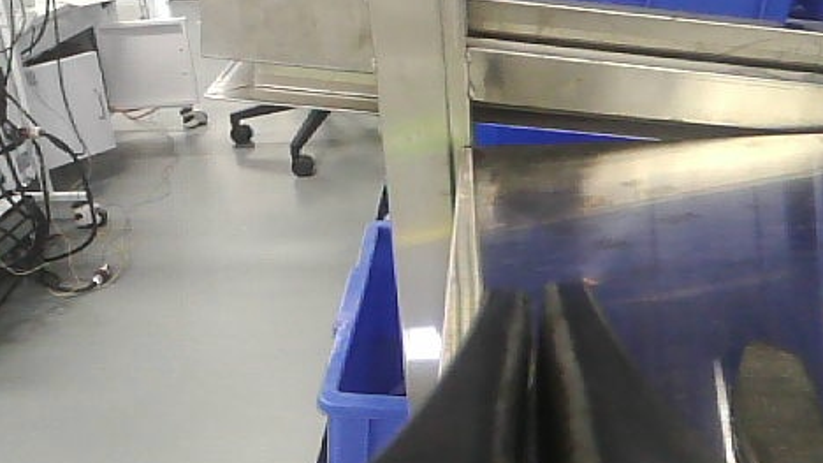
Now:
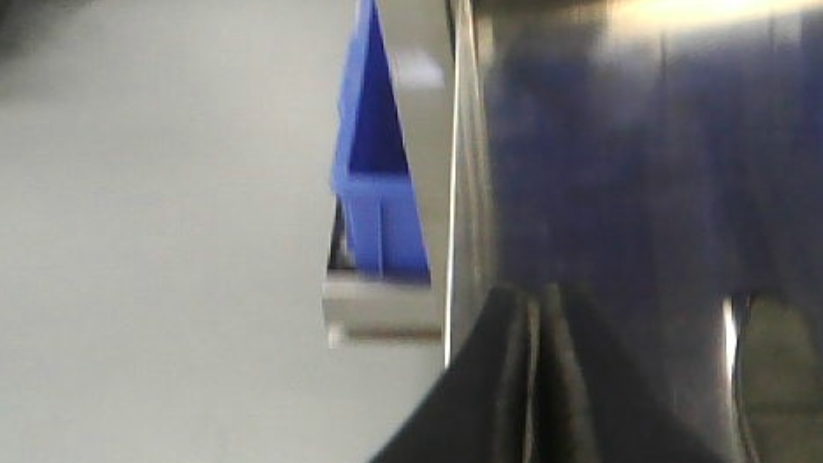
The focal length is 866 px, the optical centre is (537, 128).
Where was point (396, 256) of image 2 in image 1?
out of view
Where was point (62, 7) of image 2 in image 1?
[65, 297]
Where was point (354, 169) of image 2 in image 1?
[344, 389]
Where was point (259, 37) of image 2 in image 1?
[256, 323]
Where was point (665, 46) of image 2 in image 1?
[652, 181]
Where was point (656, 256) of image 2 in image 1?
[649, 321]
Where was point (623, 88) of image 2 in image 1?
[613, 208]
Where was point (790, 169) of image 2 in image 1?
[776, 261]
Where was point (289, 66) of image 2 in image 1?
[282, 350]
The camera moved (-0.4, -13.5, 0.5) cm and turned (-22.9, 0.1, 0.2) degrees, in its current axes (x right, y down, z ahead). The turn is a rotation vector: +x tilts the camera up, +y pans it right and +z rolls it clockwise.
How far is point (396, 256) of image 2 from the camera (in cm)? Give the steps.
In image 1: out of view, so can't triangulate
Depth by eye ≈ 91.2 cm
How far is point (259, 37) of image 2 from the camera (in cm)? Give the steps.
In image 1: (256, 323)
Lens distortion: small
With the camera's turn undone = (256, 323) rotated by (22.9, -0.1, -0.2) degrees = (257, -27)
Parallax in y = -27 − 37 = -64 px
Pixels from centre = -27 − 128 = -155 px
Depth = (focal length × move down − pixels from centre × move ahead) / parallax = (866 × (-13.5) − (-155) × 0.5) / (-64) = (-11691 − (-77.5)) / (-64) = -11613.5 / (-64) = 181.5 cm
